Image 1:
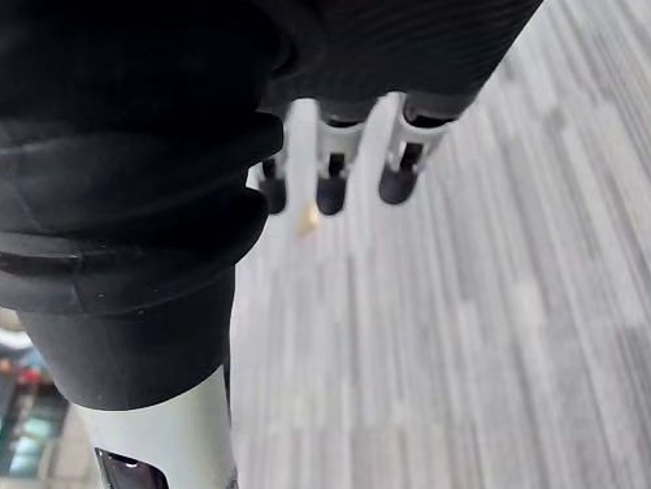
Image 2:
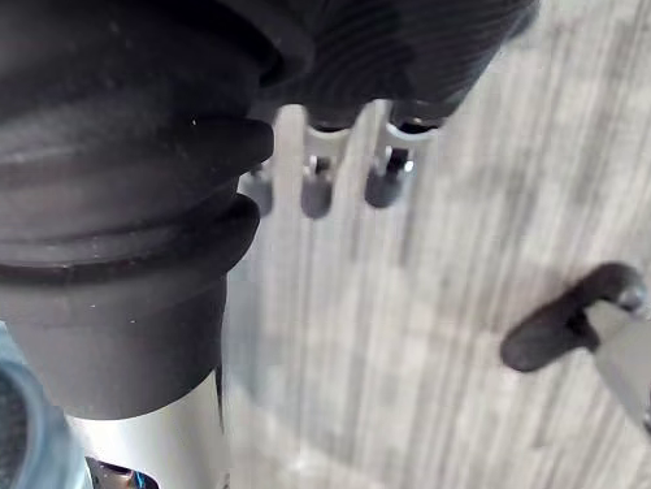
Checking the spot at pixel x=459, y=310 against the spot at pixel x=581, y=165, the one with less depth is the spot at pixel x=581, y=165.
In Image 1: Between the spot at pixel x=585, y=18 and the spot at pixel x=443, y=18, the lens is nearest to the spot at pixel x=443, y=18.
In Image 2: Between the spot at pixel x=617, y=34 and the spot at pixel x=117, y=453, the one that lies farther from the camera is the spot at pixel x=617, y=34.
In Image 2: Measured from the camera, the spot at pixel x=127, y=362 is 2.5 inches away.
